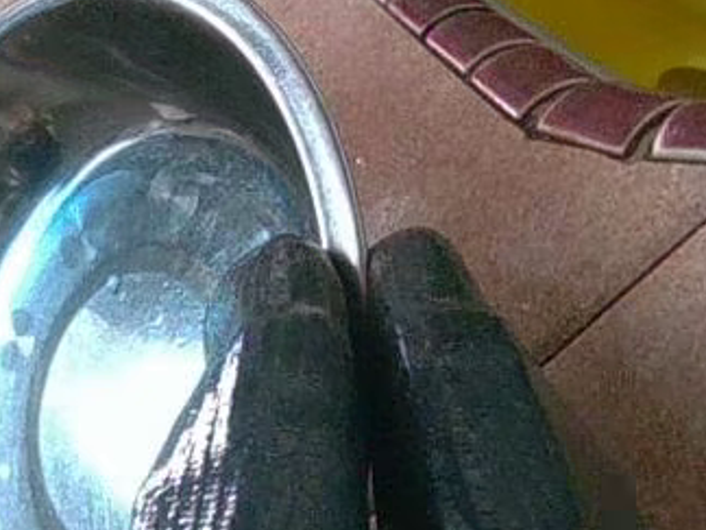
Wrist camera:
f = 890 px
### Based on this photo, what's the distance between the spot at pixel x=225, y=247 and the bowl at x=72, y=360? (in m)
0.047 m

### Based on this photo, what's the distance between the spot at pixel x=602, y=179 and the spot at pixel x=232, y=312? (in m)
0.065 m

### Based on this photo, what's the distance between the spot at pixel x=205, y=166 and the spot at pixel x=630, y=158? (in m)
0.077 m

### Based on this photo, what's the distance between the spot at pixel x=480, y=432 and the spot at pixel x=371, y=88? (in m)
0.120 m

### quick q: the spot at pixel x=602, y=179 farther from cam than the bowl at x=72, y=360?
No

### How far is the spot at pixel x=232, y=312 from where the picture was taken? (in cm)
8.0 cm

